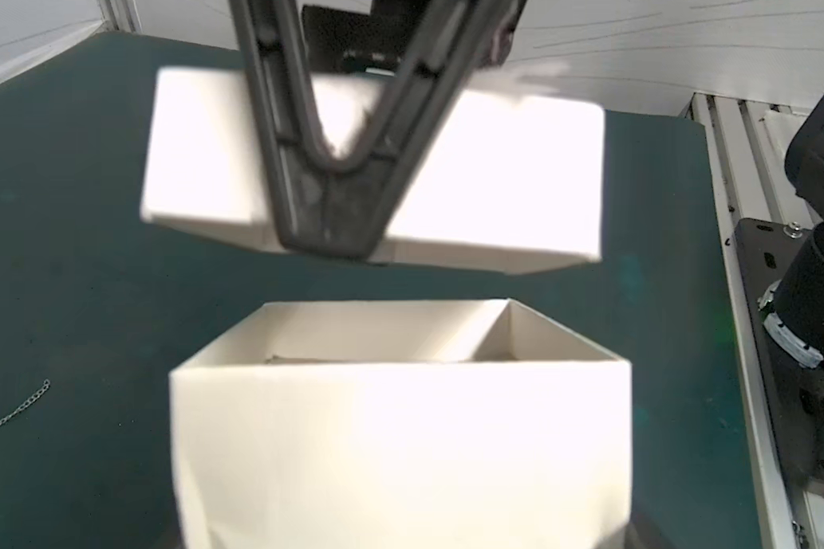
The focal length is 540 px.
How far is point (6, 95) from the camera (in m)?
0.569
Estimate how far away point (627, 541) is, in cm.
7.7
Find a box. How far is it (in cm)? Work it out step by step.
Pixel: (399, 440)
Endpoints: (172, 450), (630, 431)
Apparent size = sqrt((630 - 172)^2 + (450 - 431)^2) = 458 px
Physical size ≈ 6.3 cm
Distance = focal length * physical size / apparent size = 540 * 6.3 / 458 = 7.4 cm
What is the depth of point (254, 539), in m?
0.073
